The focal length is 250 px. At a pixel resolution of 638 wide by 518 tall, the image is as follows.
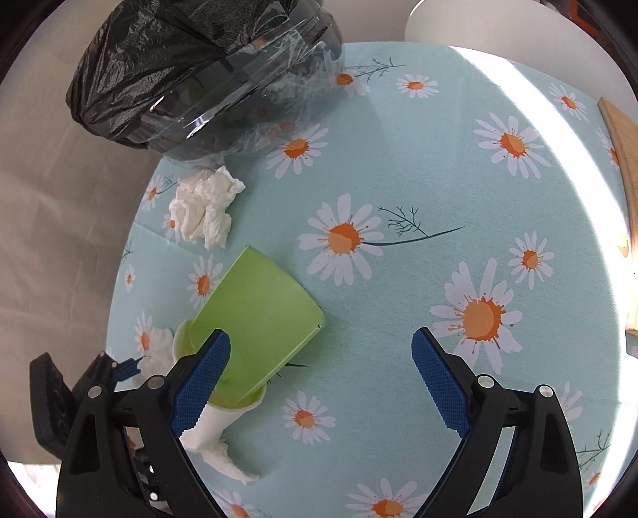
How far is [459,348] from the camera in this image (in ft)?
0.394

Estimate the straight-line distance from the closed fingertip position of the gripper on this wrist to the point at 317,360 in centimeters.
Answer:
3.4

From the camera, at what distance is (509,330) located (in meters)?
0.109

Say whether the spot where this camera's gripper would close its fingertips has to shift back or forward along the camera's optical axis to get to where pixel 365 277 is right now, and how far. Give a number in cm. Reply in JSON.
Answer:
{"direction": "forward", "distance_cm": 2.2}

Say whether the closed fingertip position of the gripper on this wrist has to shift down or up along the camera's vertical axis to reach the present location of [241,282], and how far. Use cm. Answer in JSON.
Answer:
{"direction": "up", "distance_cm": 2.5}

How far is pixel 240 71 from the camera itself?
0.112 m

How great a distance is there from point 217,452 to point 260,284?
0.496 feet

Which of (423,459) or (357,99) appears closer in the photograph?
(423,459)

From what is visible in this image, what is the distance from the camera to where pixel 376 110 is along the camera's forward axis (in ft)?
0.574

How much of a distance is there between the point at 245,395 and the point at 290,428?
53mm

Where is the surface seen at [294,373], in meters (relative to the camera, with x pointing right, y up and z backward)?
(-0.016, -0.074, -0.155)

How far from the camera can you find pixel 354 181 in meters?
0.168

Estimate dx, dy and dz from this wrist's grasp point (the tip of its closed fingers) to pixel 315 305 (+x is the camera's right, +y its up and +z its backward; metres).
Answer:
(-0.003, 0.011, -0.020)

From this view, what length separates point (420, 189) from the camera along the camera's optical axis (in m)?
0.149

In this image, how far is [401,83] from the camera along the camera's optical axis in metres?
0.172

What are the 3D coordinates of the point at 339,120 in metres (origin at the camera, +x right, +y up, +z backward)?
(0.019, 0.125, -0.186)

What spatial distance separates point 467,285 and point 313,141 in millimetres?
163

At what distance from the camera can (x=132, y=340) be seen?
0.245 metres

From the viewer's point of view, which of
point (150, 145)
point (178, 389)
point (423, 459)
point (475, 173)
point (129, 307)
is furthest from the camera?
point (129, 307)

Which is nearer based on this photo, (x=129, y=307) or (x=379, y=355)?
(x=379, y=355)

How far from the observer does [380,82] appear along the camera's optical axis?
180 millimetres

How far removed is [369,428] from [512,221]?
162 mm

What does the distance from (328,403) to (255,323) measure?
71 millimetres

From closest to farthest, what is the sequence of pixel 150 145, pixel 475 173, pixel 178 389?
pixel 178 389 < pixel 475 173 < pixel 150 145

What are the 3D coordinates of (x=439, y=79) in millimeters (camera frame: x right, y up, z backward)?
(113, 172, -157)

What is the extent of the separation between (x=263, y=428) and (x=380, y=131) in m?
0.249
